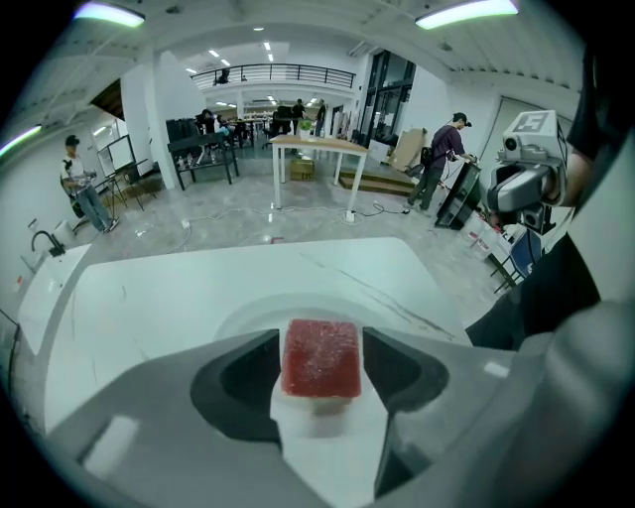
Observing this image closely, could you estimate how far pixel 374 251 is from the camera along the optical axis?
9.81 inches

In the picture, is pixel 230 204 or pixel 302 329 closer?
pixel 302 329

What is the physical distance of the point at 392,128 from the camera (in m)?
3.764

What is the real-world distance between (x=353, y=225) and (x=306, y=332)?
65.94 inches

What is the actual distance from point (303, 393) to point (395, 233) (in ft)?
6.136

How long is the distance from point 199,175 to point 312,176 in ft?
8.123

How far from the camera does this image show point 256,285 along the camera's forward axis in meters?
0.180

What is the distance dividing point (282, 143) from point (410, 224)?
1845 millimetres

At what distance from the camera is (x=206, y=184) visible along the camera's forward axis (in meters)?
2.212

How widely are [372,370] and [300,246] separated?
0.193 m

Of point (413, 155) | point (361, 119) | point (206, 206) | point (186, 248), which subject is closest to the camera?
point (186, 248)

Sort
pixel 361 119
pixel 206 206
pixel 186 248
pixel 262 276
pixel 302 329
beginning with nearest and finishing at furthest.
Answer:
pixel 302 329 < pixel 262 276 < pixel 186 248 < pixel 206 206 < pixel 361 119

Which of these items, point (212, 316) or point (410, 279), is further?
point (410, 279)

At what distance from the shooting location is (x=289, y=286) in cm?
18.5

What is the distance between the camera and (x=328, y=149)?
129.4 cm

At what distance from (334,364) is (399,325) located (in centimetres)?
11.7

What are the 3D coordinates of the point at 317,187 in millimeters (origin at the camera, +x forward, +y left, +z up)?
(2346, 36, 1117)

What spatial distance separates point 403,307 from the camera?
0.179 meters

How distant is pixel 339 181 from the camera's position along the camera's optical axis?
254.3 centimetres

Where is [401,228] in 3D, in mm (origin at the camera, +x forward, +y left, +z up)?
(1764, -1036, 331)

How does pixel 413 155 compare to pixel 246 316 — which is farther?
pixel 413 155

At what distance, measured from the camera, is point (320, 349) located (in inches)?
3.60

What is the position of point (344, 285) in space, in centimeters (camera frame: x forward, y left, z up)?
(19.5, -3.3, -4.1)
